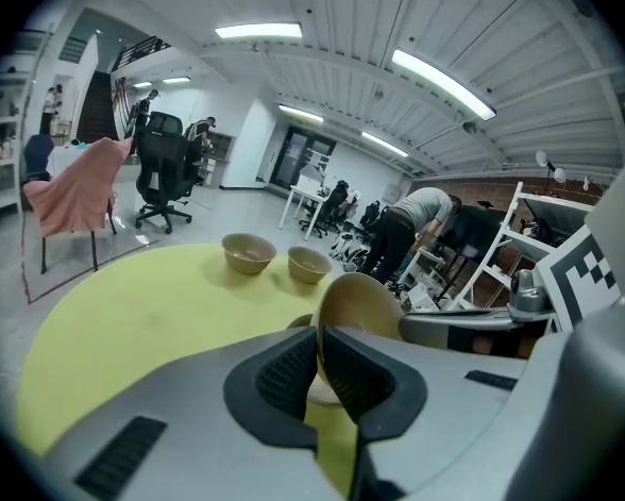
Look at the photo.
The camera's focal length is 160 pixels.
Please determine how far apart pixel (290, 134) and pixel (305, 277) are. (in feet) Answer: Somewhere around 20.1 ft.
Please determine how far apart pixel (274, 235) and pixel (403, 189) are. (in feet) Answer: Somewhere around 15.6 ft.
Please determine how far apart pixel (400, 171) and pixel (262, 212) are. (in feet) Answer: Somewhere around 15.3 ft.
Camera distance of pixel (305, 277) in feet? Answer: 1.2 ft or so.
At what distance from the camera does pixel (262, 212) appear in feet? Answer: I'd estimate 10.7 ft.
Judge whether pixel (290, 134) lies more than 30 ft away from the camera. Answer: no
